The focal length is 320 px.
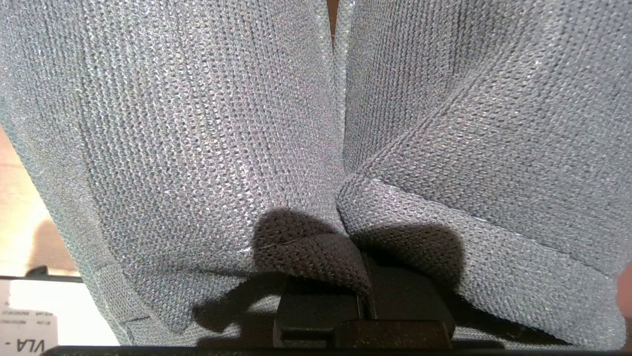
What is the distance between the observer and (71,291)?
38.1cm

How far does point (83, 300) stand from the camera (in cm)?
37.9
